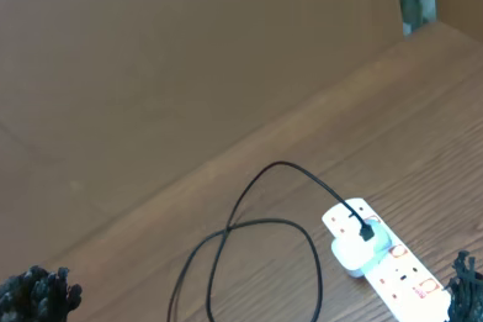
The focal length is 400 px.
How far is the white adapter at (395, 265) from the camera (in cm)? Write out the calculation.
Real size ≈ 6.3 cm
Opposite edges: (374, 287), (410, 252)
Size in the image = √((410 - 374)² + (287 - 252)²) = 50 px
Depth = focal length · real size / size in the image = 400 · 6.3 / 50 = 50.4 cm
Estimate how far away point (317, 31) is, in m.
0.70
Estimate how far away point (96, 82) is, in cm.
60.5
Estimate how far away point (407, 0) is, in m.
0.73
